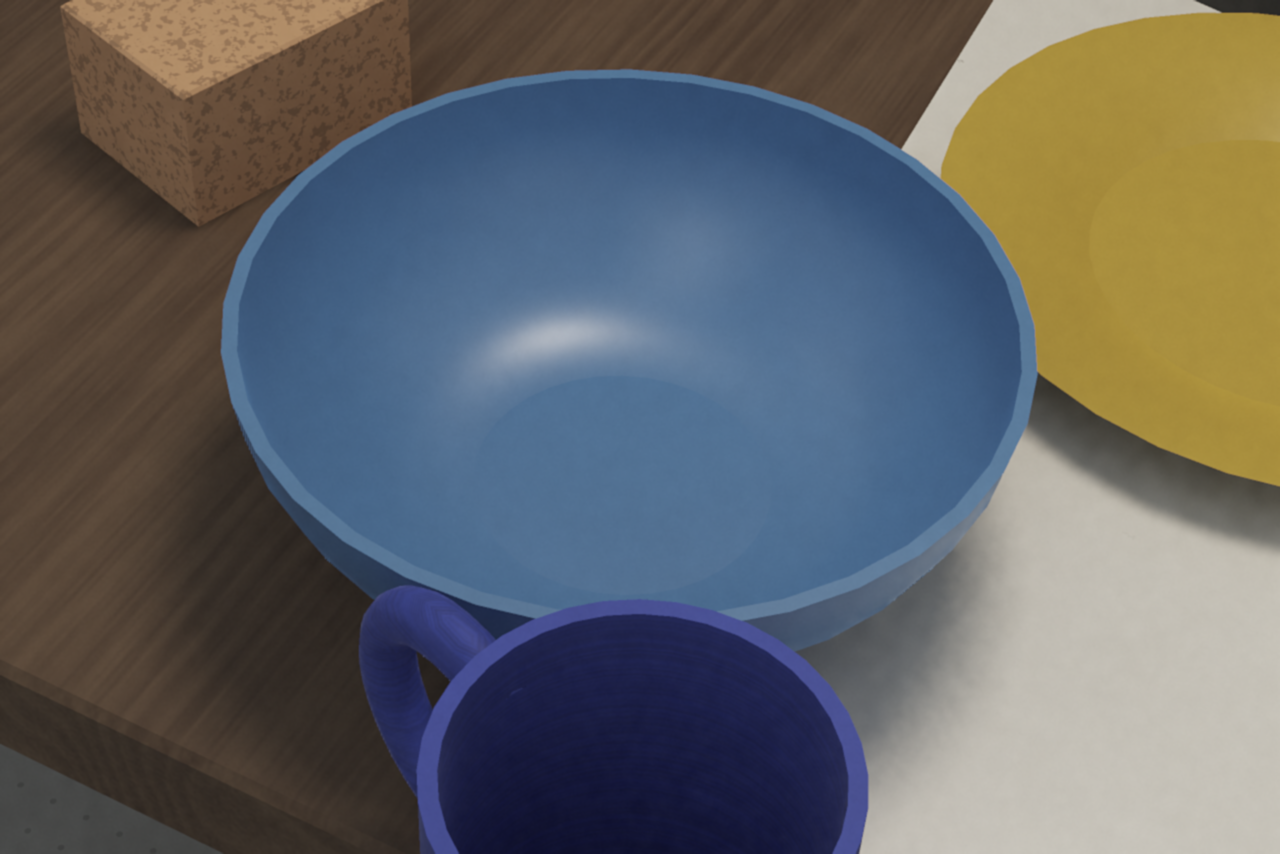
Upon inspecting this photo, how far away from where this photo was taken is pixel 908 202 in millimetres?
484

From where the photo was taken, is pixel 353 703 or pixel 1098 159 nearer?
pixel 353 703

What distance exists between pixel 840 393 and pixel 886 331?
0.017 meters

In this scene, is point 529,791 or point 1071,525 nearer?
point 529,791

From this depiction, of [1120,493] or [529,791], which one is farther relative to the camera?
[1120,493]

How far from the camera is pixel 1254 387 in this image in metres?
0.506

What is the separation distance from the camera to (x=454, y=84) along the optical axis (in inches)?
22.76

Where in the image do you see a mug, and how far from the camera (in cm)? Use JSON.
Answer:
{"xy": [612, 732], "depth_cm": 37.8}

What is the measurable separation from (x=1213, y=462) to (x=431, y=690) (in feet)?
0.552

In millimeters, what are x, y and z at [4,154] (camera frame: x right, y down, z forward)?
(-154, -66, 551)

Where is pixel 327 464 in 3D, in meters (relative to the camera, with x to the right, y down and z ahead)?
(-0.063, 0.008, 0.458)

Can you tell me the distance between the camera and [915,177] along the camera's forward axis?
48.0cm

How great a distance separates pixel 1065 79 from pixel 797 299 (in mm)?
113

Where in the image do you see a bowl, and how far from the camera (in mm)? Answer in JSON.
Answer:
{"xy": [629, 354], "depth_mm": 504}

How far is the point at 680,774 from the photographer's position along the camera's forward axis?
385mm

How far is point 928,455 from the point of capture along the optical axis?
46.5cm

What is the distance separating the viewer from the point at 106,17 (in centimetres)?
52.7

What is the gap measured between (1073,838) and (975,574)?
2.58 inches

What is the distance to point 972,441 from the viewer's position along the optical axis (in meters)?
0.454
